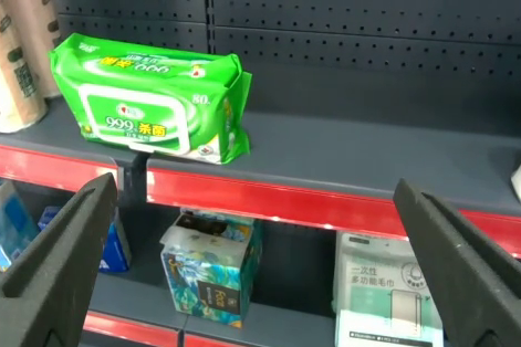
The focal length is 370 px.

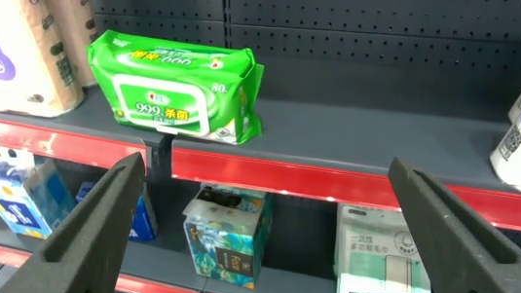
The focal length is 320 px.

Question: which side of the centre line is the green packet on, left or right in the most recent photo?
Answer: left

